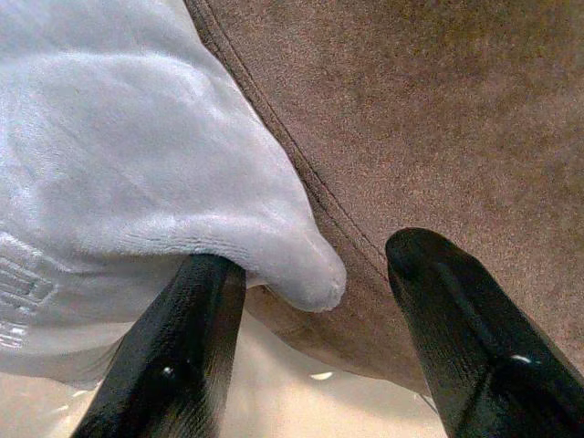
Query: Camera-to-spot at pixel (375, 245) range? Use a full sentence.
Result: From the viewpoint of this photo, the spot at pixel (375, 245) is 15.1 centimeters away.
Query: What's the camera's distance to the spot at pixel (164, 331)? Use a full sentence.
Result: The image puts the spot at pixel (164, 331) at a depth of 6.4 centimeters.
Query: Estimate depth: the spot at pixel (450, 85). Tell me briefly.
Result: The depth of the spot at pixel (450, 85) is 15.4 centimeters.
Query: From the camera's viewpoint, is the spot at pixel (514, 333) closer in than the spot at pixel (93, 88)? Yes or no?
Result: Yes
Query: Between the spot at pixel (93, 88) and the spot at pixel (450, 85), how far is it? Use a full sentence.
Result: distance from the spot at pixel (450, 85) to the spot at pixel (93, 88) is roughly 13.2 centimeters
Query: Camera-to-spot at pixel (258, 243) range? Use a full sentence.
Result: In camera coordinates, the spot at pixel (258, 243) has a depth of 8.8 centimeters.
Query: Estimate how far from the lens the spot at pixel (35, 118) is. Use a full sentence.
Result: The camera's distance to the spot at pixel (35, 118) comes out to 8.6 centimeters.
